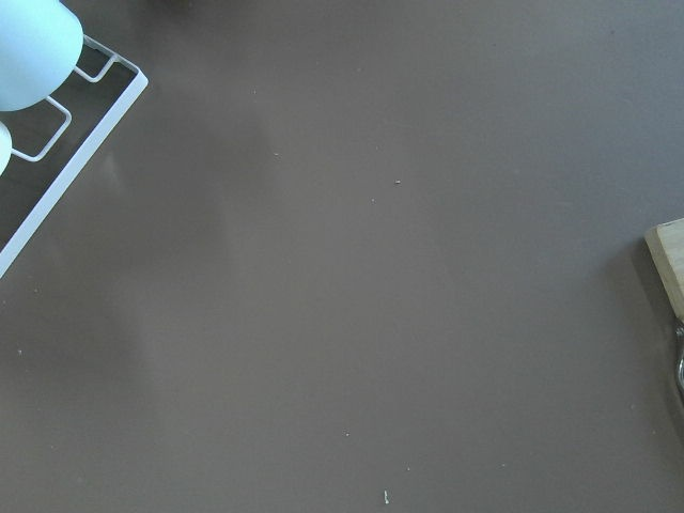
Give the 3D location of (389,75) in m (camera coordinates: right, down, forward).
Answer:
(0.035, -0.136, 0.368)

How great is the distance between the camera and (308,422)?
320mm

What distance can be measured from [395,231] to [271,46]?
0.17 m

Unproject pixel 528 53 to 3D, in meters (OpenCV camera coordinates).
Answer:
(0.137, -0.151, 0.365)

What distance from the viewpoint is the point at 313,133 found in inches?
14.22

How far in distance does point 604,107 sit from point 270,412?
12.36 inches

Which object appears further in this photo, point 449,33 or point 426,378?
point 449,33

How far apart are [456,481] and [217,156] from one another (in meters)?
0.27

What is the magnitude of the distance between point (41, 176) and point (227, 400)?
21.3 cm

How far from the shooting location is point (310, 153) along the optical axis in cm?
35.8

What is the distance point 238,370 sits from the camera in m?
0.33

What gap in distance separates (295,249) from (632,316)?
227mm

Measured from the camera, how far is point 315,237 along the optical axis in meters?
0.34

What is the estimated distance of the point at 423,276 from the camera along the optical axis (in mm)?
336

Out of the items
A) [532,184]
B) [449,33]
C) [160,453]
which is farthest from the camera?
[449,33]

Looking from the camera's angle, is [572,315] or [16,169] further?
[16,169]

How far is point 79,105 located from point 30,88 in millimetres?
95

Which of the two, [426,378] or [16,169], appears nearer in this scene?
[426,378]

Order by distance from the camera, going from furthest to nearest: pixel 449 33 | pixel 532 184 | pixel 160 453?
pixel 449 33 > pixel 532 184 > pixel 160 453

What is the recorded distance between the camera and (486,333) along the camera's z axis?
32.6cm

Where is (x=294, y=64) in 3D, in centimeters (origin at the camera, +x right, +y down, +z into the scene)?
(-3.6, -14.6, 37.3)

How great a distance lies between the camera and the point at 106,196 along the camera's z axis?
359 millimetres

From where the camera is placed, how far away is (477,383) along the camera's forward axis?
320mm
